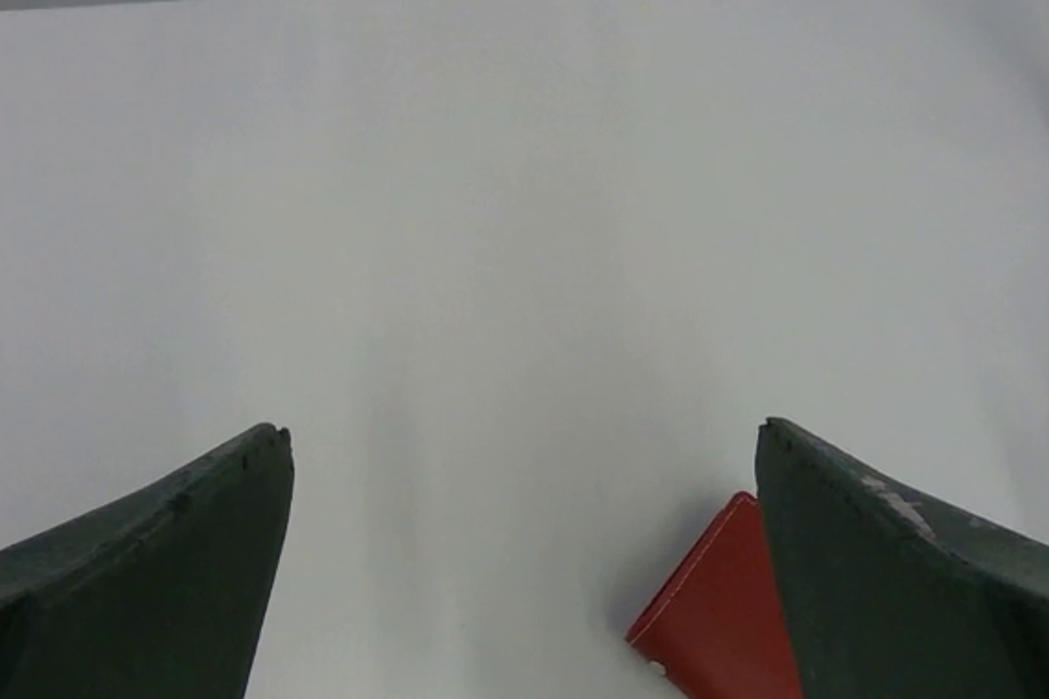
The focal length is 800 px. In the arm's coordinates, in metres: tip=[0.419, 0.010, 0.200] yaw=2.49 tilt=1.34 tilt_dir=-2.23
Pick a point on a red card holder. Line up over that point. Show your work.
Red card holder: pixel (705, 631)
Spot straight below the gripper: (515, 591)
Error right in the image: about 0.071 m
Error up in the image: about -0.017 m
Image right, in the arm's axes = (cos(yaw), sin(yaw)) = (cos(2.49), sin(2.49)) = (-0.795, 0.606)
Image up, in the arm's axes = (-sin(yaw), cos(yaw)) = (-0.606, -0.795)
Move = error right * image right + error up * image up = 0.071 * (-0.795, 0.606) + (-0.017) * (-0.606, -0.795) = (-0.046, 0.057) m
Goal = tip + move = (0.419, 0.010) + (-0.046, 0.057) = (0.373, 0.067) m
Distance to move = sqrt((-0.046)^2 + 0.057^2) = 0.073 m
Lined up before the move (within 0.02 m)? 0.073 >= 0.02, so no
